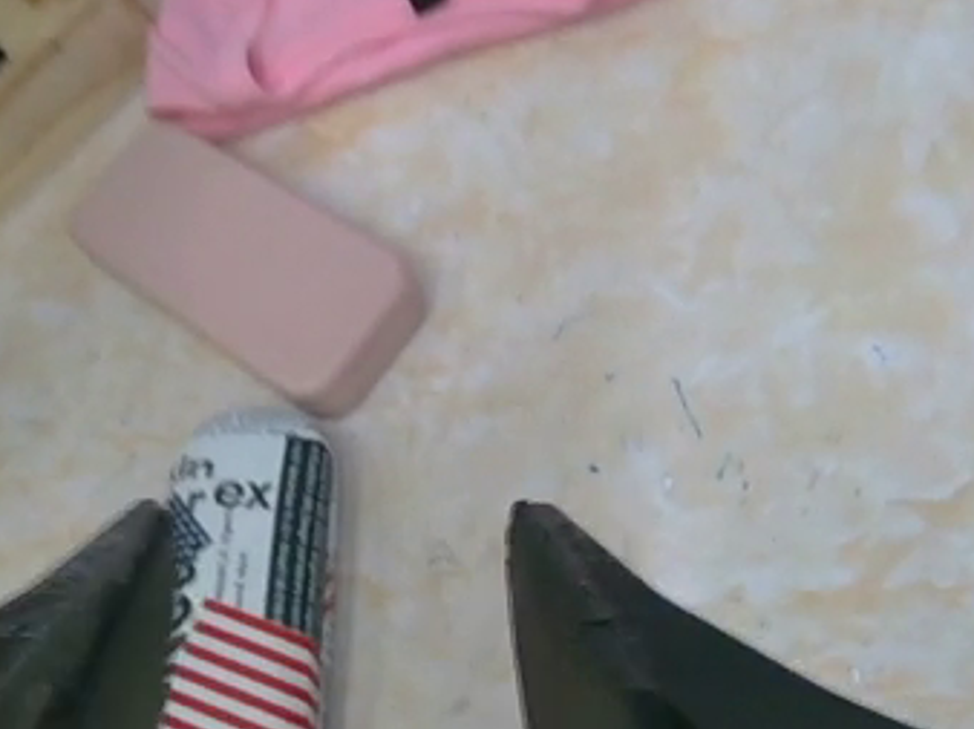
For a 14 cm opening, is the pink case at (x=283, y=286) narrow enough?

yes

